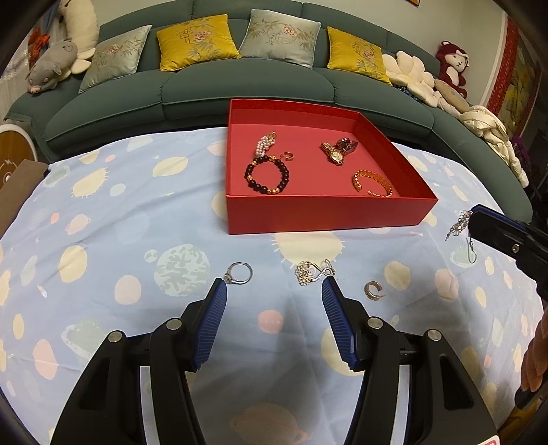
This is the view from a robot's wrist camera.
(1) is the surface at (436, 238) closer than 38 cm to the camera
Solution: yep
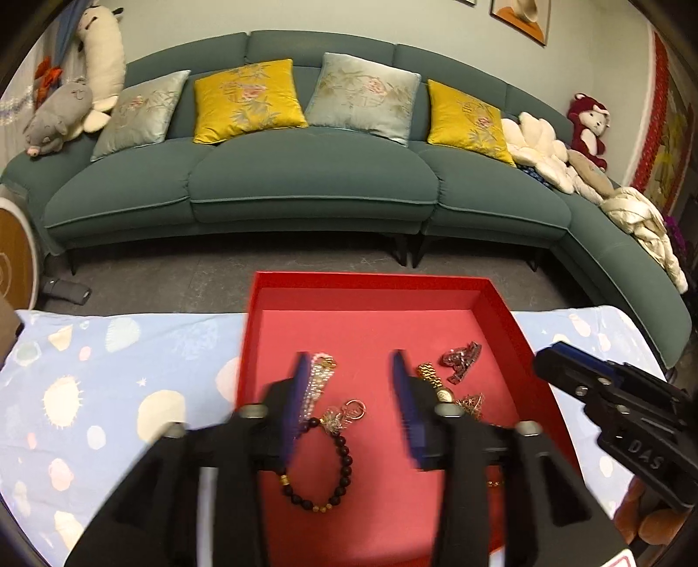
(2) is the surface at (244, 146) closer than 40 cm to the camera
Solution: nope
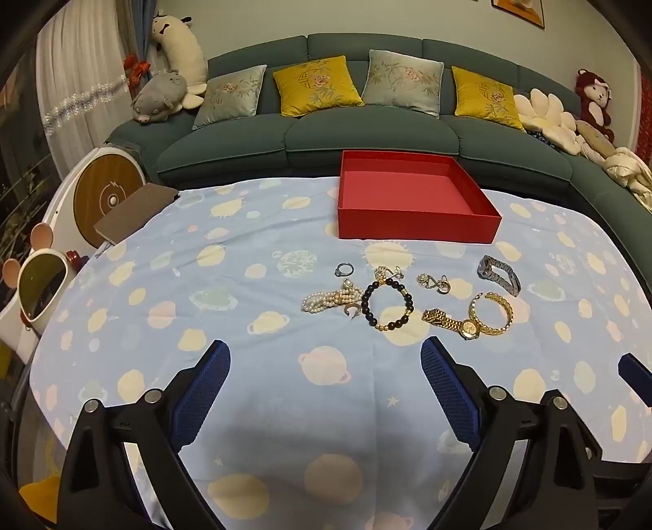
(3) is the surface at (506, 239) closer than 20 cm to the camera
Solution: nope
